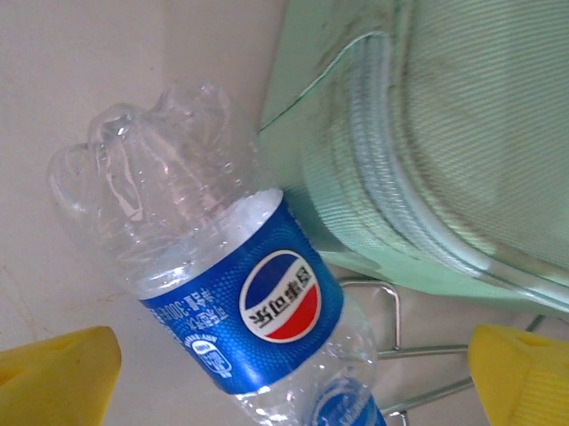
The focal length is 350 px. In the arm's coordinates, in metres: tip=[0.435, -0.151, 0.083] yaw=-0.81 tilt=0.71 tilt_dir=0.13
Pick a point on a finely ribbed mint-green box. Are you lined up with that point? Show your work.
Finely ribbed mint-green box: pixel (463, 134)
Spot straight below the gripper: (280, 337)
Gap right in the picture ≈ 0.035 m
Gap up in the picture ≈ 0.053 m
Picture right, in the arm's axes = (cos(yaw), sin(yaw)) = (cos(-0.81), sin(-0.81)) = (0.689, -0.724)
Picture up, in the arm's axes = (-sin(yaw), cos(yaw)) = (0.724, 0.689)
Move = gap right * picture right + gap up * picture up = 0.035 * (0.689, -0.724) + 0.053 * (0.724, 0.689) = (0.062, 0.011) m
Target = tip + move = (0.435, -0.151) + (0.062, 0.011) = (0.497, -0.140) m
Distance to move = sqrt(0.062^2 + 0.011^2) = 0.063 m
Lined up (within 0.02 m)? 0.063 >= 0.02, so no
